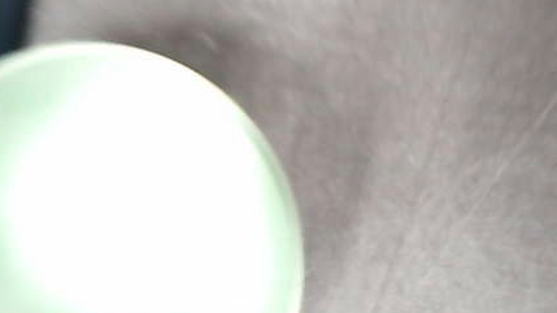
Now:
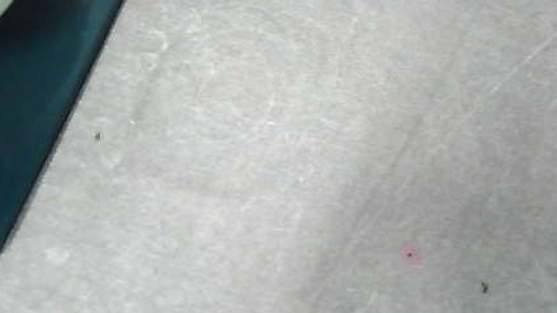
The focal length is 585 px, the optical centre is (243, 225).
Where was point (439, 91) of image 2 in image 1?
[421, 194]
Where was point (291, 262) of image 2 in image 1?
out of view
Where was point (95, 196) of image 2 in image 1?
out of view
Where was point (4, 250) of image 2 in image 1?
out of view
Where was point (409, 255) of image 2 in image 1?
out of view
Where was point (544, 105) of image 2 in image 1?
out of view
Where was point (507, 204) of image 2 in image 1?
out of view
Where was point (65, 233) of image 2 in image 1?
out of view
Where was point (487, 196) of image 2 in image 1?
out of view
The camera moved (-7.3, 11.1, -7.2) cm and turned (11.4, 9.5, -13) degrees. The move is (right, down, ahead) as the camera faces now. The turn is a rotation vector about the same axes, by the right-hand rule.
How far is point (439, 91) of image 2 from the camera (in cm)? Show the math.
Match in image 1: (421, 194)
Lens distortion: small
Without the rotation = (421, 194) rotated by (-11.4, -9.5, 13) degrees = (311, 339)
Shift in y = 339 − 91 = 248 px
Pixels from centre = 339 − 225 = 114 px
Depth = (focal length × move down − pixels from centre × move ahead) ÷ shift = (585 × 11.1 − 114 × (-7.2)) ÷ 248 = (6493.5 − (-820.8)) ÷ 248 = 7314.3 ÷ 248 = 29.5 cm
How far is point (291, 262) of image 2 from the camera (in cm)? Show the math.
Match in image 1: out of view, so can't triangulate
Depth ≈ 27.3 cm
